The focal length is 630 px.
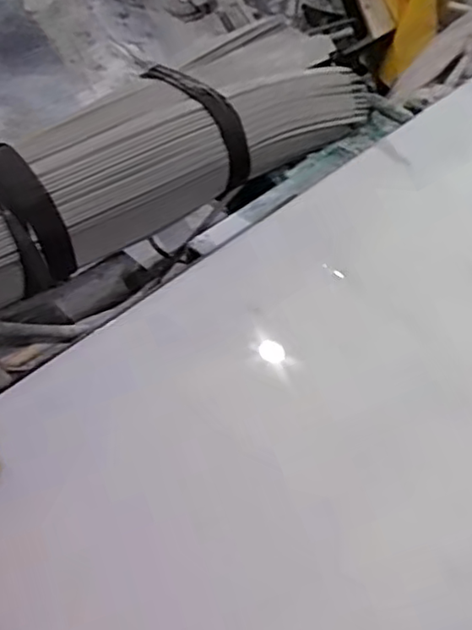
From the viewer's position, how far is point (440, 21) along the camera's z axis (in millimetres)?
1354

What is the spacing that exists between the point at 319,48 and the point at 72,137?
0.569m

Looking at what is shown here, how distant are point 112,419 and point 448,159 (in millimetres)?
713

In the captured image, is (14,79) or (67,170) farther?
(14,79)

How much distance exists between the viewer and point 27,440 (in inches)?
26.75

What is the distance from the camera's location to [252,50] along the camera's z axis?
1261 millimetres

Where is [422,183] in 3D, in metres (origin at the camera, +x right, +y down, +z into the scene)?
(0.296, -0.208, 1.030)

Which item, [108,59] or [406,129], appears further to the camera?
[108,59]

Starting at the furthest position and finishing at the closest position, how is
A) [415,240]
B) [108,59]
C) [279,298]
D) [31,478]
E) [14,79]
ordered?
[108,59] → [14,79] → [415,240] → [279,298] → [31,478]

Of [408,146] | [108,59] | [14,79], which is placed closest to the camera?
[408,146]

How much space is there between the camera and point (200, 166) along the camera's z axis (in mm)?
1100

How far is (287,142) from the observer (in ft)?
3.920

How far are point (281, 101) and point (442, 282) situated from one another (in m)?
0.505

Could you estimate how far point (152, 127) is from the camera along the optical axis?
1.097 m

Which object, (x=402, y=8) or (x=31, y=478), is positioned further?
(x=402, y=8)

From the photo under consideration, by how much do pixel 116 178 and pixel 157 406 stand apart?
0.481 meters

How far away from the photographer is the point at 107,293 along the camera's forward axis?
1310 mm

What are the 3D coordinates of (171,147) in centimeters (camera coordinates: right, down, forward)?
(-11.2, -28.8, 109.1)

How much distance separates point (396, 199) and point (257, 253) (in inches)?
10.33

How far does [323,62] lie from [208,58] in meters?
0.239

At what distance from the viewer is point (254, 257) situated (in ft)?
2.873

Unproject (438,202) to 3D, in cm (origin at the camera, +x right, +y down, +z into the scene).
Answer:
(31.5, -17.5, 101.0)

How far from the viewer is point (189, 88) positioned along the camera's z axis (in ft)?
3.789
